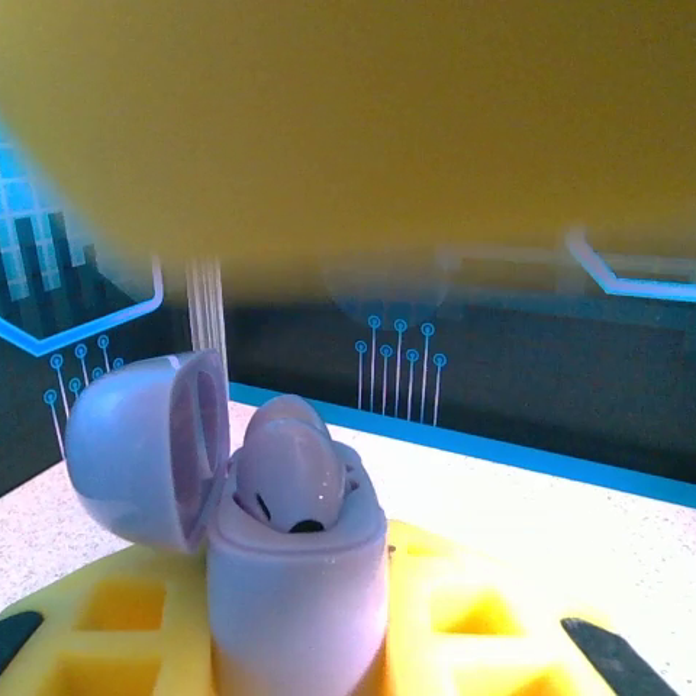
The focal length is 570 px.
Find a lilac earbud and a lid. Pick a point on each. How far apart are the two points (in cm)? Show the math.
Lilac earbud: at (289, 470), depth ≈ 6.0 cm
Lid: at (148, 428), depth ≈ 5.7 cm
Difference in the image plane ≈ 1.5 cm
Depth difference = 6.0 − 5.7 = 0.3 cm
Total distance = √(difference in the image plane² + depth difference²) = √(1.5² + 0.3²) = 1.5 cm
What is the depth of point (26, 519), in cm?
59.4
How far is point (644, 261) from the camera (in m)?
0.581
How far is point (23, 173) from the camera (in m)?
0.602
